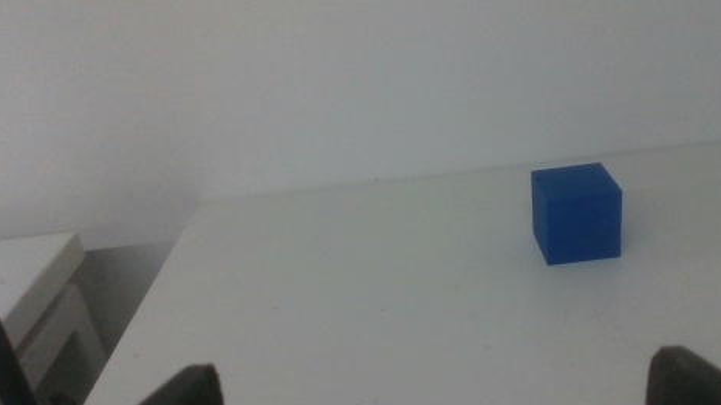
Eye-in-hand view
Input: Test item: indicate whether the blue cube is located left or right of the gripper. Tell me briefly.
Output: Right, that's it.
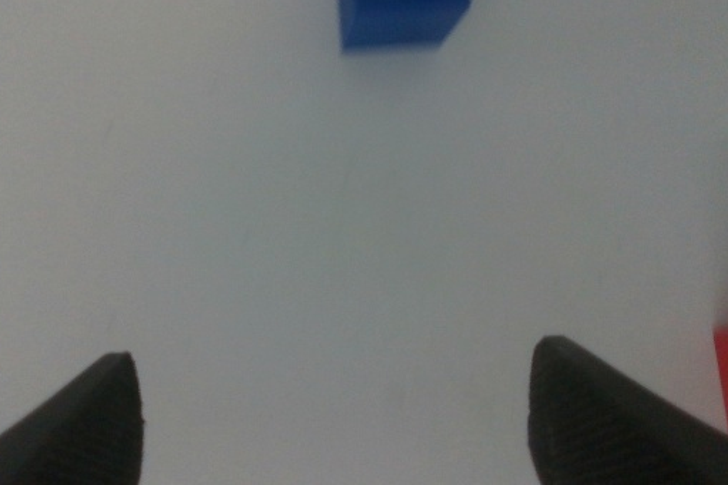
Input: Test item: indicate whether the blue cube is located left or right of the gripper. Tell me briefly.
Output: Right, that's it.
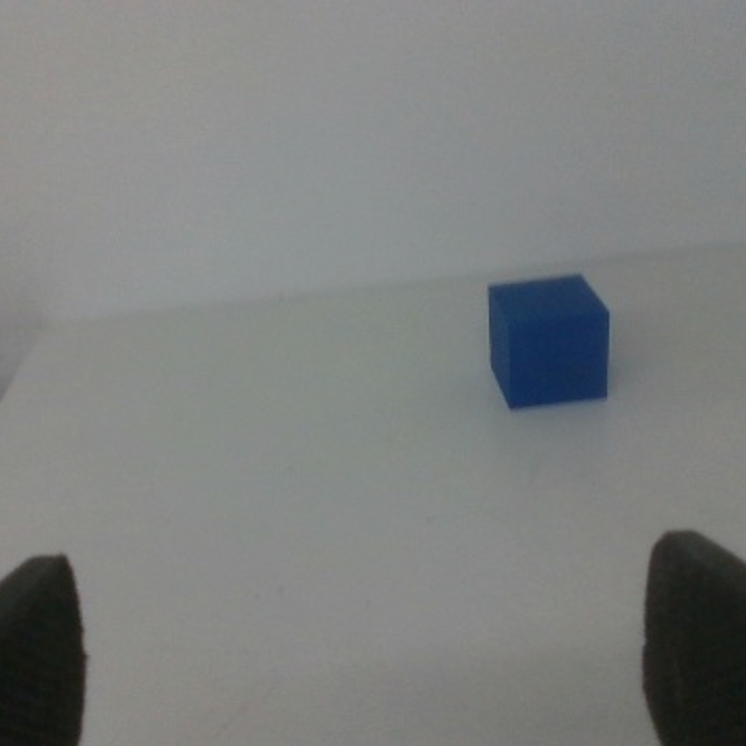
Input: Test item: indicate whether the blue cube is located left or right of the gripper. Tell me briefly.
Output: Right, that's it.
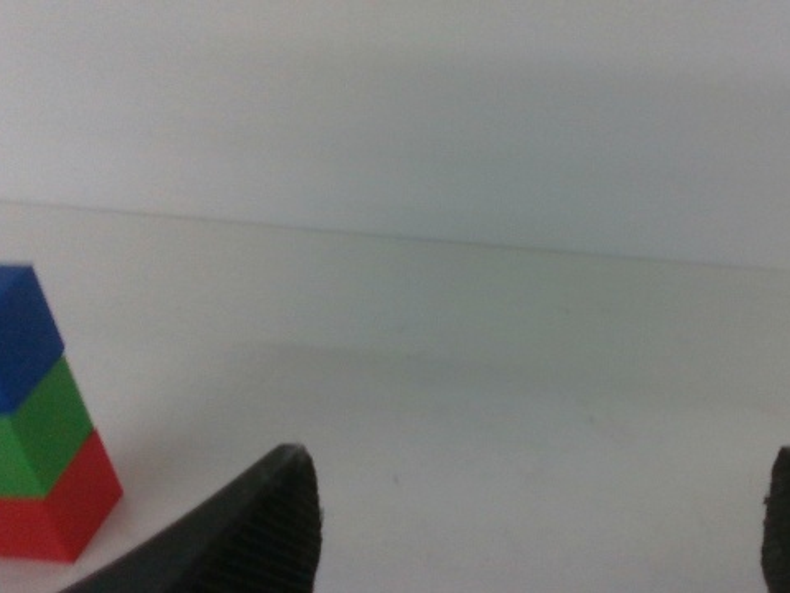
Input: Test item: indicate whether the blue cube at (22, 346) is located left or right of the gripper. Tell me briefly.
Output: Left, that's it.
